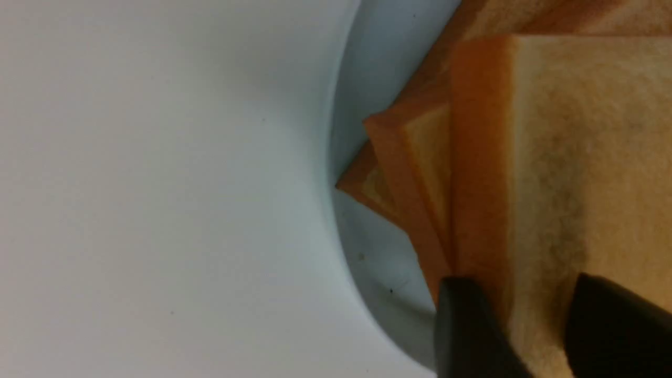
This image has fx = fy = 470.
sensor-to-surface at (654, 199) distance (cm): 13
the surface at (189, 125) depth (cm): 14
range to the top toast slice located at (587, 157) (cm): 11
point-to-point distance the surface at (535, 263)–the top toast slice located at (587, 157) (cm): 3
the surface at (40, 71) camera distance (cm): 12
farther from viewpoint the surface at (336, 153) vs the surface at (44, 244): surface at (336, 153)
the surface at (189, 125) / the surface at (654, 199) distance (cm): 13
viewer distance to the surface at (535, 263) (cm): 11
